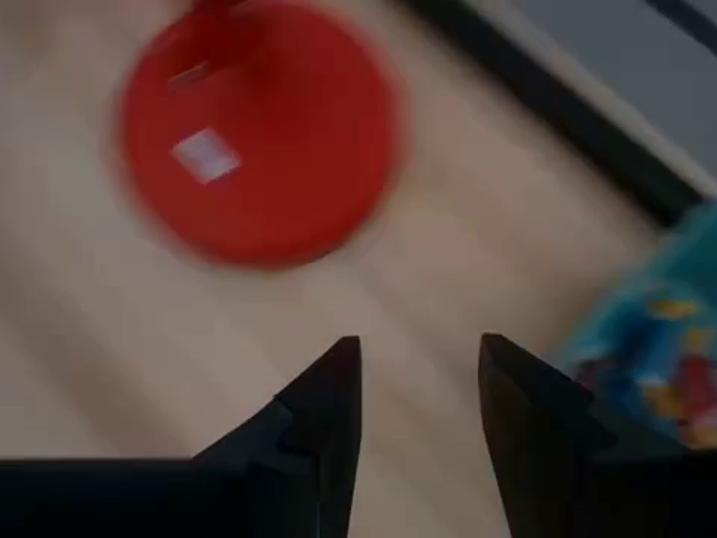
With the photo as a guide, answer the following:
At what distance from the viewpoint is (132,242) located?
255mm

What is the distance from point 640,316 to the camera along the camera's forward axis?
0.221 metres

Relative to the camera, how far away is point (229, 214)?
22.8 cm

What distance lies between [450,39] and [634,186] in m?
0.128

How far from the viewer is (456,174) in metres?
0.260

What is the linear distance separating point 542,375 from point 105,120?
275 millimetres

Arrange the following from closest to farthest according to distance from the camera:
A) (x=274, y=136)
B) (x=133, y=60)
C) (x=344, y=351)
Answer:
1. (x=344, y=351)
2. (x=274, y=136)
3. (x=133, y=60)

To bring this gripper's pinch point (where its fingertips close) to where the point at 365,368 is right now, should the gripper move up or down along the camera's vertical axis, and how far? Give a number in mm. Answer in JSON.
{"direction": "down", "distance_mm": 30}

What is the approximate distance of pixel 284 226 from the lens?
8.92 inches

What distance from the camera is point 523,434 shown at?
76 mm

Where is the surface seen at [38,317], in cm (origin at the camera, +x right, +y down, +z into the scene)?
(-16.4, 2.5, 24.7)

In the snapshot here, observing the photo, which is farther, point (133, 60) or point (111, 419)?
point (133, 60)

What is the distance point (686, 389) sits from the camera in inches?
8.53

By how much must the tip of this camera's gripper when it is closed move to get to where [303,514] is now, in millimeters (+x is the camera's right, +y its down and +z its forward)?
(-18, 9, -54)

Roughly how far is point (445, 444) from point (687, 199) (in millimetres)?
172

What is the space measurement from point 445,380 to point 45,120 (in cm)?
26.0

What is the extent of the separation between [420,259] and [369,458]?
10.1cm

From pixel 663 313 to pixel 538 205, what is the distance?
79 millimetres

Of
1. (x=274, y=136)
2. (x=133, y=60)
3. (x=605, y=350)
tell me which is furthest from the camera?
(x=133, y=60)

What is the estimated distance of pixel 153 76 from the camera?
9.74 inches

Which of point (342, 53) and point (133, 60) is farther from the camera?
point (133, 60)

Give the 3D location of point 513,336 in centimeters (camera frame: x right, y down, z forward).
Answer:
(7.7, 3.4, 24.1)

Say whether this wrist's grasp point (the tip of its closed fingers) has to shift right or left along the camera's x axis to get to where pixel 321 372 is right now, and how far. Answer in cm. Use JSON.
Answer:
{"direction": "left", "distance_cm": 1.8}

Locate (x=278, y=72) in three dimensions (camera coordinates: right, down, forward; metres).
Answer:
(-0.039, -0.097, 0.240)

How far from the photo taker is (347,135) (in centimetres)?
23.6

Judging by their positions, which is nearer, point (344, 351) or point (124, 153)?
point (344, 351)

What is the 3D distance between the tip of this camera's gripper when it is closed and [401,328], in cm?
13.5
